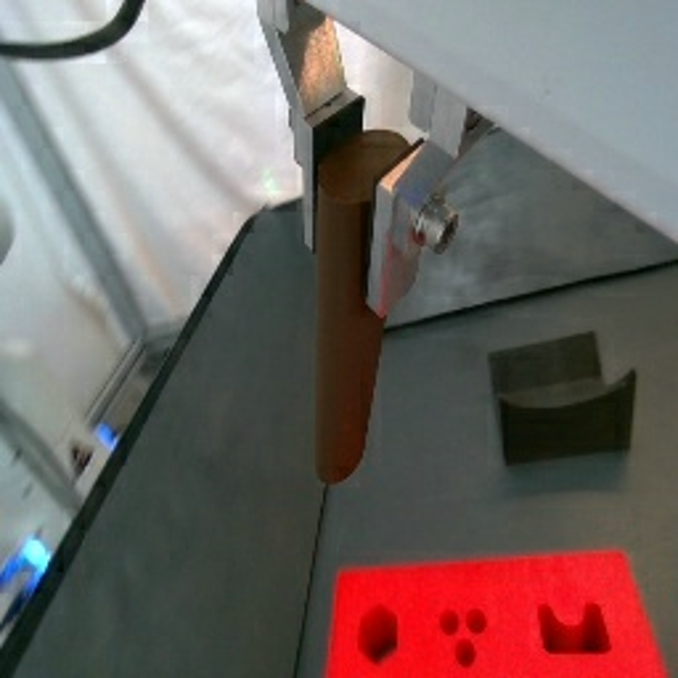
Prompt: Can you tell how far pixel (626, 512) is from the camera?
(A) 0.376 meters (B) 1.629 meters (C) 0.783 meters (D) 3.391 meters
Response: A

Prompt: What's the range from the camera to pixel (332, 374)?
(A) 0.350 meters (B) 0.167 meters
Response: B

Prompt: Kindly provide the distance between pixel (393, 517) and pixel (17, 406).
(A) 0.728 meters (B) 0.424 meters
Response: B

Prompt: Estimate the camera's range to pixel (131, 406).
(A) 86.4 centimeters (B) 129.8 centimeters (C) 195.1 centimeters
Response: A

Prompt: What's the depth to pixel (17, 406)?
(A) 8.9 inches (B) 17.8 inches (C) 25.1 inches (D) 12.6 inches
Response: B

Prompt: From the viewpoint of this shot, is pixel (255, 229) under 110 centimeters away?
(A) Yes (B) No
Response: A

